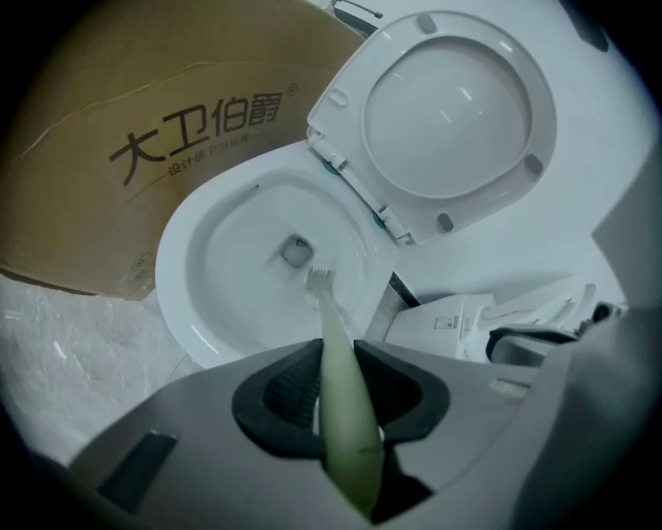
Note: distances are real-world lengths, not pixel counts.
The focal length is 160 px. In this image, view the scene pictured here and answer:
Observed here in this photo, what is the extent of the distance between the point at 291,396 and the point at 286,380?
0.01m

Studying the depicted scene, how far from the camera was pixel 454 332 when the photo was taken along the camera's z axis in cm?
48.2

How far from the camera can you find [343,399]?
2.95 inches

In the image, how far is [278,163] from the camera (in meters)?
0.26

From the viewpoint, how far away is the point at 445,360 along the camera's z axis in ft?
0.20

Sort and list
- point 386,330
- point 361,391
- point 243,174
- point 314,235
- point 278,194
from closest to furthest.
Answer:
point 361,391 → point 243,174 → point 278,194 → point 314,235 → point 386,330

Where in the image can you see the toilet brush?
[324, 320]

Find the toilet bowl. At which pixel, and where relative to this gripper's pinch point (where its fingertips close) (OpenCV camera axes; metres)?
[222, 258], offset (-0.210, -0.064, 0.142)

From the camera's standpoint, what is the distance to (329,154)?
28.1 cm

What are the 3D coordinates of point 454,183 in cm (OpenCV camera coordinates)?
(21.1, -14.0, 21.3)

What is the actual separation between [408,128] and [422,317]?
2.464 feet

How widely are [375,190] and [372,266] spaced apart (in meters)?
0.16

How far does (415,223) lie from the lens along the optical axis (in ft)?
0.98

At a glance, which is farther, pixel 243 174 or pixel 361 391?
pixel 243 174

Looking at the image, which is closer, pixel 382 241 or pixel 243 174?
pixel 243 174

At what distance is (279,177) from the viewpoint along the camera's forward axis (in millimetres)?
277

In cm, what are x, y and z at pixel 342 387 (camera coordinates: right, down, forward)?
(0.6, 7.7, 8.2)

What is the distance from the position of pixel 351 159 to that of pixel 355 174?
3.3 centimetres

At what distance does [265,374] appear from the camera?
60 millimetres
